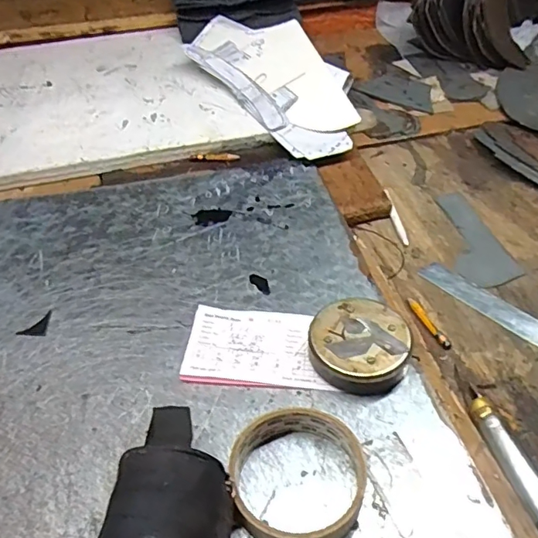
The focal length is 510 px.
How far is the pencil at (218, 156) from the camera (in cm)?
60.1
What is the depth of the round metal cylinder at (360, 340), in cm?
39.3
